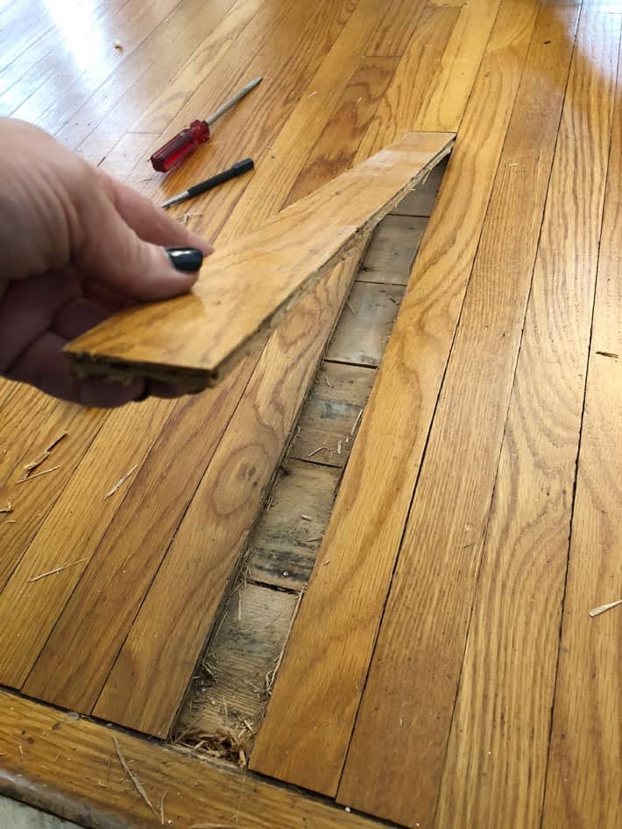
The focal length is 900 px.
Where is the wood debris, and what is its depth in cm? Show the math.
Pixel: (132, 776)
Endpoints: (112, 737), (157, 817)
Size in pixels = sqrt((157 - 112)^2 + (817 - 737)^2) = 92 px
Physical size ≈ 6.6 cm
Depth = focal length * physical size / size in pixels = 900 * 6.6 / 92 = 64.6 cm
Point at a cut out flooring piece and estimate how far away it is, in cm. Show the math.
Pixel: (257, 277)
Endpoints: (81, 374), (451, 137)
Size in pixels = sqrt((451 - 81)^2 + (374 - 137)^2) = 439 px
Physical size ≈ 30.4 cm
Depth = focal length * physical size / size in pixels = 900 * 30.4 / 439 = 62.3 cm
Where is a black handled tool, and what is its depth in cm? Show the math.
Pixel: (211, 182)
Endpoints: (162, 207), (252, 162)
Size in pixels = sqrt((252 - 162)^2 + (207 - 162)^2) = 101 px
Physical size ≈ 11.5 cm
Depth = focal length * physical size / size in pixels = 900 * 11.5 / 101 = 102.5 cm
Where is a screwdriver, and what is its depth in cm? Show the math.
Pixel: (194, 134)
Endpoints: (153, 168), (261, 78)
Size in pixels = sqrt((261 - 153)^2 + (168 - 78)^2) = 141 px
Physical size ≈ 16.6 cm
Depth = focal length * physical size / size in pixels = 900 * 16.6 / 141 = 106.0 cm
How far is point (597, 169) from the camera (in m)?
0.933
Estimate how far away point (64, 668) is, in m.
0.704
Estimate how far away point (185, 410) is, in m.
0.833
